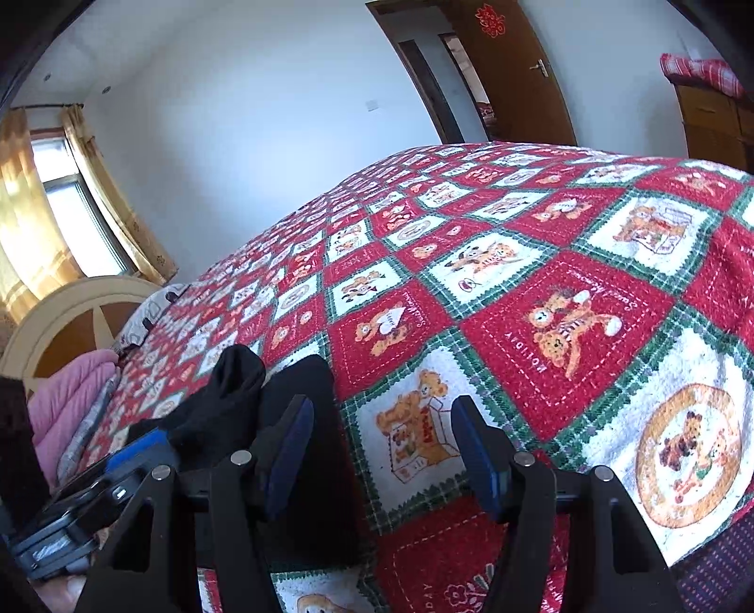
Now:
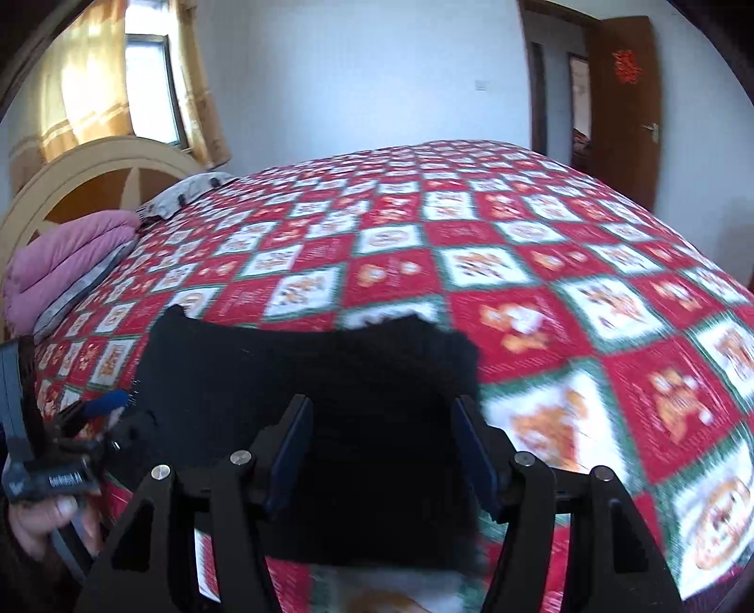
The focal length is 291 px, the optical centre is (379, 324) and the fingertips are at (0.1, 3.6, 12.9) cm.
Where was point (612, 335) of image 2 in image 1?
[474, 294]
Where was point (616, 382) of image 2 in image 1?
[477, 341]
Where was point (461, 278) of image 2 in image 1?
[342, 307]
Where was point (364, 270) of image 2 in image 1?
[276, 334]
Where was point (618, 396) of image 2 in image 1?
[479, 355]
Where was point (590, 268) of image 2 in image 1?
[462, 237]
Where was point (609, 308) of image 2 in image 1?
[473, 267]
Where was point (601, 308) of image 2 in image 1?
[463, 272]
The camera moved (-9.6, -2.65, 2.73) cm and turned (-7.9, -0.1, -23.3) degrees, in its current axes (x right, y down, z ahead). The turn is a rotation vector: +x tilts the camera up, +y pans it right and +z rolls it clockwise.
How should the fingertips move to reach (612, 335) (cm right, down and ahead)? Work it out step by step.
In image 1: (474, 294)
Lens distortion: too large to triangulate
Depth ≈ 16.1 cm
Right of the camera ≈ 17.0 cm
Down from the camera ≈ 0.8 cm
From the fingertips = (right, down, depth) - fingertips = (17.0, 0.8, 16.1) - (0.1, 3.6, 12.9) = (16.9, -2.8, 3.2) cm
Between the fingers? no
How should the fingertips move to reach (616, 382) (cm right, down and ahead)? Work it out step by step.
In image 1: (477, 341)
Lens distortion: too large to triangulate
Depth ≈ 13.4 cm
Right of the camera ≈ 14.9 cm
Down from the camera ≈ 3.6 cm
From the fingertips = (right, down, depth) - fingertips = (14.9, 3.6, 13.4) - (0.1, 3.6, 12.9) = (14.8, 0.0, 0.5) cm
Between the fingers? no
